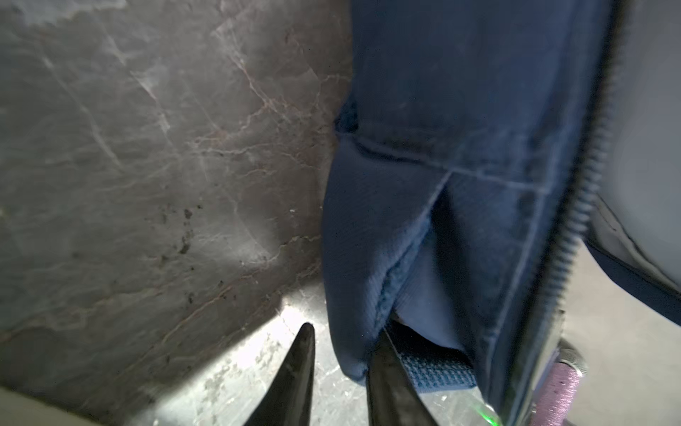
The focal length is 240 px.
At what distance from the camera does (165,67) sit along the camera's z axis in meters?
0.068

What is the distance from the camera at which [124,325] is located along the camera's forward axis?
70 millimetres

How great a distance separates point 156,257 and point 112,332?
2.2 cm

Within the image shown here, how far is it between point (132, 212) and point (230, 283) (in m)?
0.037

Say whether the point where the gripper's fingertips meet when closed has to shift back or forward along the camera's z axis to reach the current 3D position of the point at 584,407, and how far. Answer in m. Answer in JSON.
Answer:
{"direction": "forward", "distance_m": 0.453}

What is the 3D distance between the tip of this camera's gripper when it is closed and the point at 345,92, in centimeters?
9.7

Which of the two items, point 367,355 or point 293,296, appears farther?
point 293,296

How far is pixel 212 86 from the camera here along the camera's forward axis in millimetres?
76

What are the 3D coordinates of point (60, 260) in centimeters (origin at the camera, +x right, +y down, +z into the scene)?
(-7.2, 1.4, 6.1)

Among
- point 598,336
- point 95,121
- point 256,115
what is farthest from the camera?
point 598,336

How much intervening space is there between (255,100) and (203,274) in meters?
0.059

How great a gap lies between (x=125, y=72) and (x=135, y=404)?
93mm

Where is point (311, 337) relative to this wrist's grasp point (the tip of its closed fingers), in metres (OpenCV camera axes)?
(-0.010, -0.005, -0.007)

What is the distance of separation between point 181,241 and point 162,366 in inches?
1.54

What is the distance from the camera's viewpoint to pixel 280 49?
0.086 meters

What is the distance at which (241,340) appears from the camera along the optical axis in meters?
0.092

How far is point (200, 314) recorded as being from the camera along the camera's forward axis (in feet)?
0.269

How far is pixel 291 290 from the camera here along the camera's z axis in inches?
4.02

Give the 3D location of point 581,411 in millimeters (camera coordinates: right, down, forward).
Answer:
(561, 453, 553)

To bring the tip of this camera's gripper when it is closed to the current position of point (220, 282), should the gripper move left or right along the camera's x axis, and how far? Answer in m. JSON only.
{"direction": "left", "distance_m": 0.042}

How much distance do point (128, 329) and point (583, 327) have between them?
76.9cm

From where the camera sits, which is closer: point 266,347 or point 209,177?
point 209,177

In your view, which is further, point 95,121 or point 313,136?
point 313,136

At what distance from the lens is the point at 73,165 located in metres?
0.060

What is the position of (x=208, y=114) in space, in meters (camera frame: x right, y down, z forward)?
(-0.042, -0.026, 0.076)

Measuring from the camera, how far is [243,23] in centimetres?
7.8

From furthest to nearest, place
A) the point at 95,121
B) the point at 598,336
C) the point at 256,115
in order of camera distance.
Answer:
the point at 598,336 > the point at 256,115 > the point at 95,121
